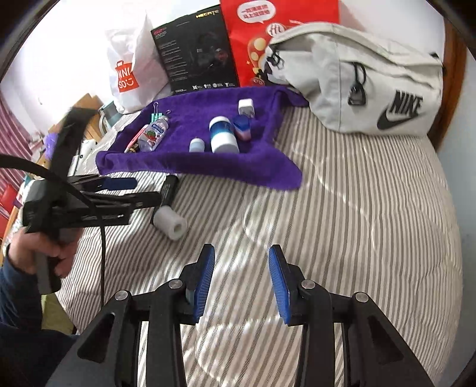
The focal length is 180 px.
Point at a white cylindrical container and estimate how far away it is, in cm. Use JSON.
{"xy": [223, 140], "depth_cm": 22.9}
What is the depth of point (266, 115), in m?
0.303
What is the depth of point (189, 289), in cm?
7.2
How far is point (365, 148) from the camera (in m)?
0.233
